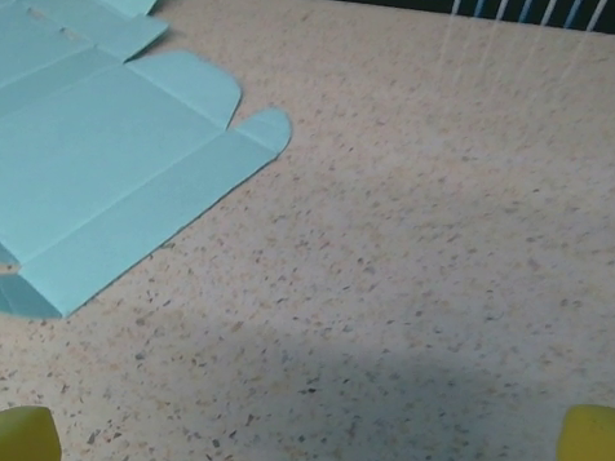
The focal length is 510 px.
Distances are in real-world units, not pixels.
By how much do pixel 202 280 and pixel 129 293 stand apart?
0.111ft

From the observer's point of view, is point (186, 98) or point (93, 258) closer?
point (93, 258)

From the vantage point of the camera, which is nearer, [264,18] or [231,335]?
[231,335]

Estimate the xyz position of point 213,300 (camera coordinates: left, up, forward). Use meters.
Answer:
(0.044, -0.033, 0.234)

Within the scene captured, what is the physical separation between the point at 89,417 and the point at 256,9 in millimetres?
342

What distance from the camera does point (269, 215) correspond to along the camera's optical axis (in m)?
0.271

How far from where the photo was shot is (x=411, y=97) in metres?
0.348

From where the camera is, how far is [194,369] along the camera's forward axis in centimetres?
21.1

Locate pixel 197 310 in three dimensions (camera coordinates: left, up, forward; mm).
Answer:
(51, -37, 230)

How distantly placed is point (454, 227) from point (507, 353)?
0.074 metres

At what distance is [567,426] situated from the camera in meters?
0.091

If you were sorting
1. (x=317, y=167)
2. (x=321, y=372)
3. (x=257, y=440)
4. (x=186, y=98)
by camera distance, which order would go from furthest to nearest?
(x=186, y=98)
(x=317, y=167)
(x=321, y=372)
(x=257, y=440)

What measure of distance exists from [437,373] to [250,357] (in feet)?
0.265

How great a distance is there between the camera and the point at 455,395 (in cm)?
21.0

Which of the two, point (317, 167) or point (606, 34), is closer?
point (317, 167)

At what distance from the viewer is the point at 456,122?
33.2 centimetres

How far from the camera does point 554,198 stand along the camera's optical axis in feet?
0.953

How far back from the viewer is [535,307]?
24.1cm

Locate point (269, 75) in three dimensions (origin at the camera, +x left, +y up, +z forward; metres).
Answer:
(0.027, 0.108, 0.356)

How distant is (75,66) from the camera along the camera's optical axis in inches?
13.83

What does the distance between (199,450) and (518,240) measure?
0.189m

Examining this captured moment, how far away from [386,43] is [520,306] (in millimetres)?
239

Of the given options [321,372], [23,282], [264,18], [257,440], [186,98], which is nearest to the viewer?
[257,440]
